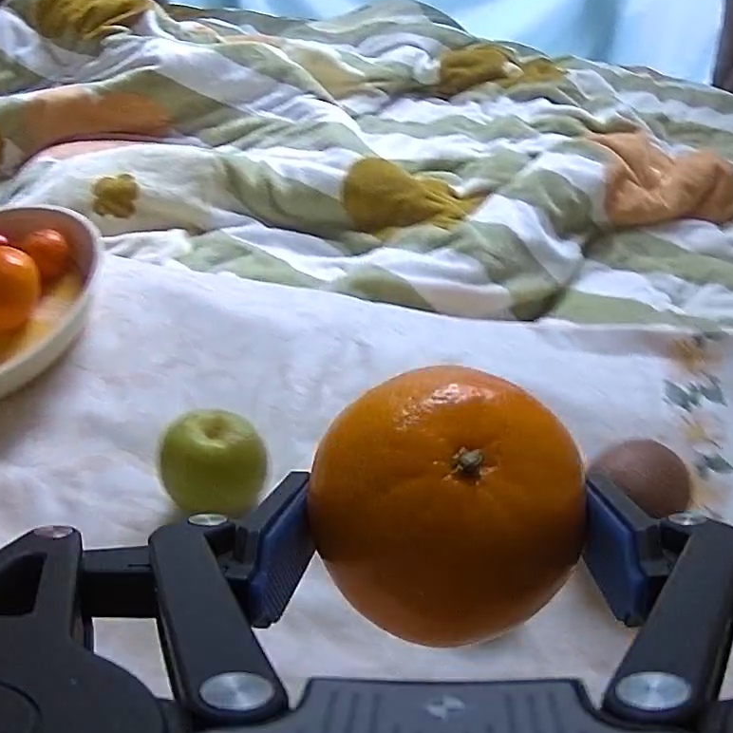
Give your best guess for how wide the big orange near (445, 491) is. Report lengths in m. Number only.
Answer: 0.049
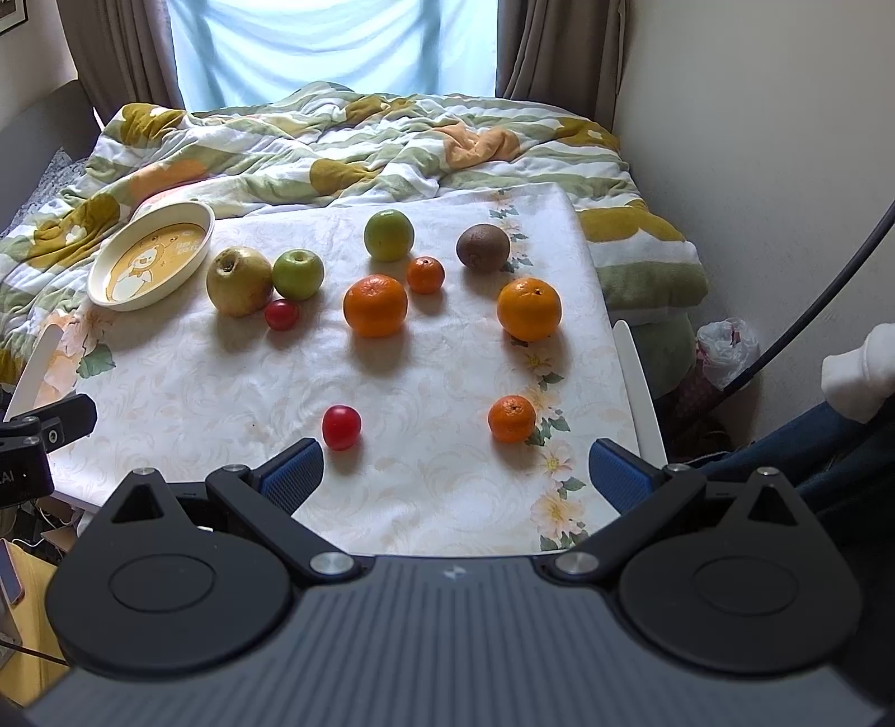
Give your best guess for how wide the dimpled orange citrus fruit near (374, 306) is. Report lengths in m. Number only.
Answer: 0.055
